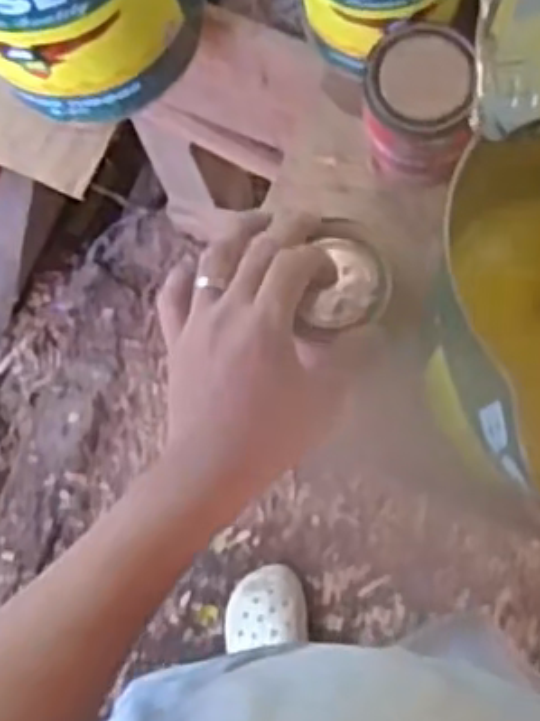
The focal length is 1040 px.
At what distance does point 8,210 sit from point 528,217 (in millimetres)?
842

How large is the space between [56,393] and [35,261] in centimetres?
21.8

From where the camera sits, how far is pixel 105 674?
1.541 ft

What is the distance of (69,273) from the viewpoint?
4.988ft

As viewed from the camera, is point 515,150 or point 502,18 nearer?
point 502,18

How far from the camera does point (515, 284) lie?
1.961ft

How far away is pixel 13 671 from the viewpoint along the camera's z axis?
1.434 feet

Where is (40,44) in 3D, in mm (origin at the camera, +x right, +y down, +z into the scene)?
(-140, -195, 642)

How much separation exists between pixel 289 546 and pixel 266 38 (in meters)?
0.76

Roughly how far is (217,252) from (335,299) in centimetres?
7.0

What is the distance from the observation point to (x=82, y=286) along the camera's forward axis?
1.46m

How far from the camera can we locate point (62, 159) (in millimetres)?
754

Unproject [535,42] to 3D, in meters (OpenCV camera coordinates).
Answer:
(0.109, -0.131, 0.418)

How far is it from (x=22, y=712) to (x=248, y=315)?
20.8 centimetres

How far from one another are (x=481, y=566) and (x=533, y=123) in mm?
935

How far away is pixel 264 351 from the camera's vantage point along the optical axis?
1.707ft

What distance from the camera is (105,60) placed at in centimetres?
66.6

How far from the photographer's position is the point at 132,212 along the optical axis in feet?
4.65

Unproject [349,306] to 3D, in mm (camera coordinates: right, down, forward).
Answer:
(44, -30, 572)
